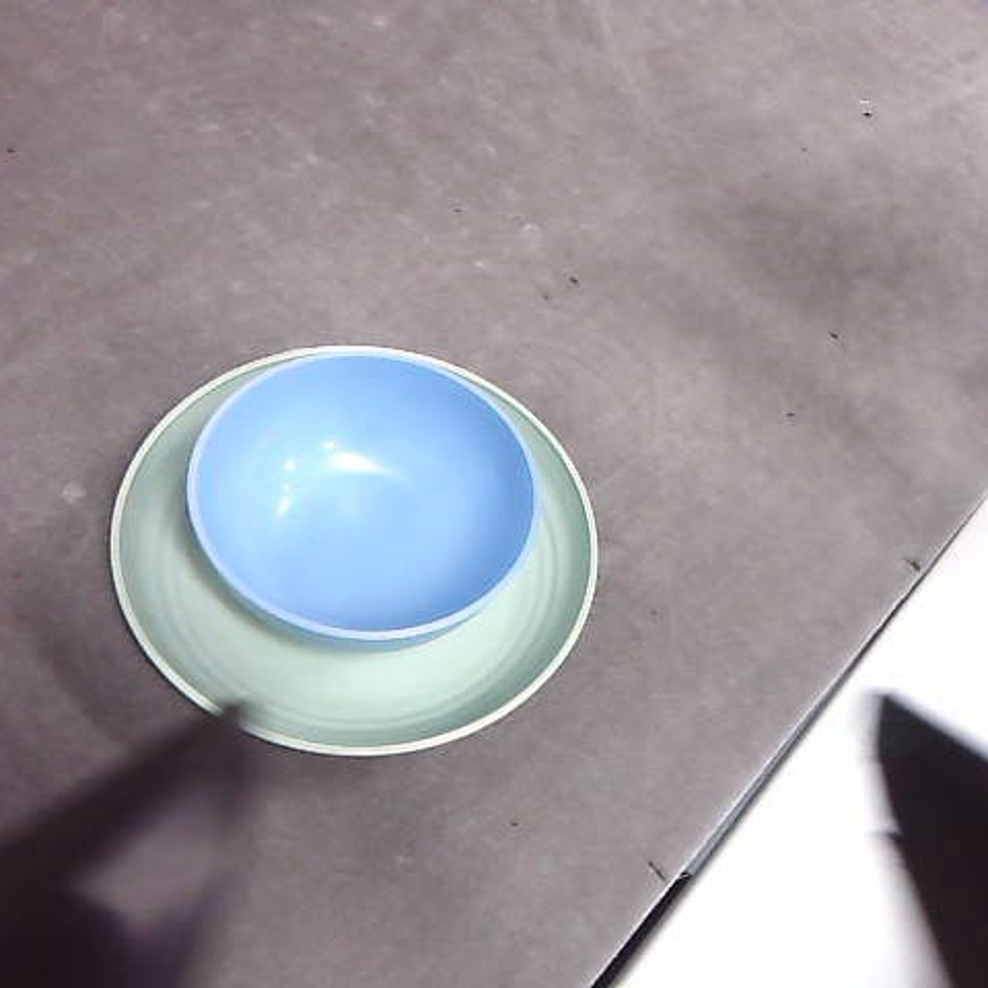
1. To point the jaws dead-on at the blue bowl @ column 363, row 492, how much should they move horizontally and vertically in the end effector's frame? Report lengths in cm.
In the tool frame, pointing the fingers straight at the blue bowl @ column 363, row 492 calls for a shift of 9.2 cm to the left and 7.7 cm down.
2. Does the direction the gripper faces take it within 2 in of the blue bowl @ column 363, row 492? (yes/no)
no
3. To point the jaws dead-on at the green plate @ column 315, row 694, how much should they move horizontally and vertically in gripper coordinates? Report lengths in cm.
It's 9.8 cm to the left and 13.1 cm down.
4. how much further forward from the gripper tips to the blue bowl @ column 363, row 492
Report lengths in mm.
294 mm from the fingertips.
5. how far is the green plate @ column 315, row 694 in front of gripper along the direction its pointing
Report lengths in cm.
Looks like 21.2 cm.
